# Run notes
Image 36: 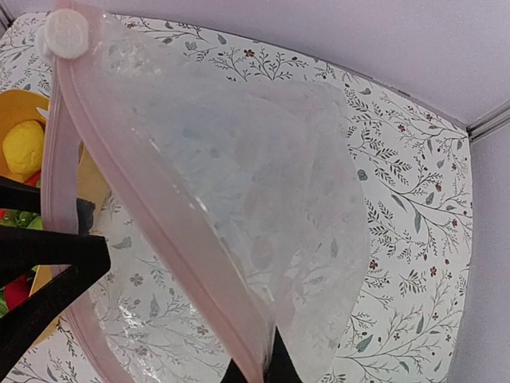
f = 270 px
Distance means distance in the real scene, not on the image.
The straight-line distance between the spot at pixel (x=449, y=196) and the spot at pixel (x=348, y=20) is 35.6 cm.
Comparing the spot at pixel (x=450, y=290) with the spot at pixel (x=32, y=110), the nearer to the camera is the spot at pixel (x=32, y=110).
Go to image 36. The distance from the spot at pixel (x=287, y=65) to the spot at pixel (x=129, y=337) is 47.4 cm.
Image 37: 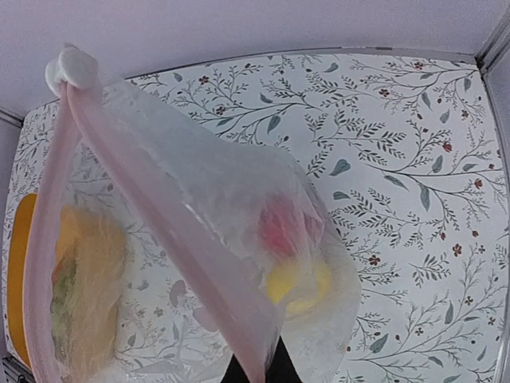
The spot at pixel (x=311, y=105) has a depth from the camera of 38.9 cm.
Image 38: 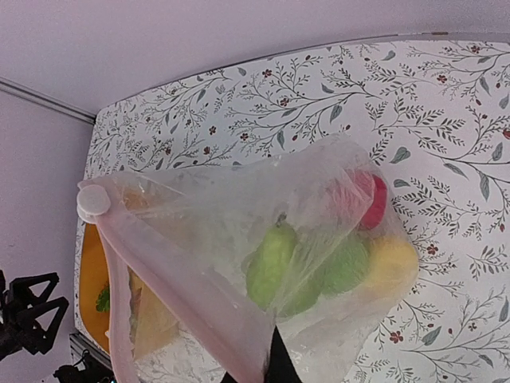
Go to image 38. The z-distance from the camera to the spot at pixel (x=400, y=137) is 33.8 cm.
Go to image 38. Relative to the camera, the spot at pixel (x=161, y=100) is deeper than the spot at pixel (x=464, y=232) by 31.1 cm.
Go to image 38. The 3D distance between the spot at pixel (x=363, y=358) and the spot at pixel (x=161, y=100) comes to 64.1 cm.
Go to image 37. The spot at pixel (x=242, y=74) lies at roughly 42.6 cm from the camera.
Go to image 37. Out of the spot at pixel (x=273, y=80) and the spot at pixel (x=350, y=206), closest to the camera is the spot at pixel (x=350, y=206).
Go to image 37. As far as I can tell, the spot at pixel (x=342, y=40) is 39.4 cm from the camera.
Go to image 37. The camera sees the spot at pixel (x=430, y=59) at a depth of 36.3 cm.
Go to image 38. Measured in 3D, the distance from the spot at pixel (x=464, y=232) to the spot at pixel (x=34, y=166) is 99.4 cm.
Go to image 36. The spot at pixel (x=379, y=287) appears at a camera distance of 35.4 cm.
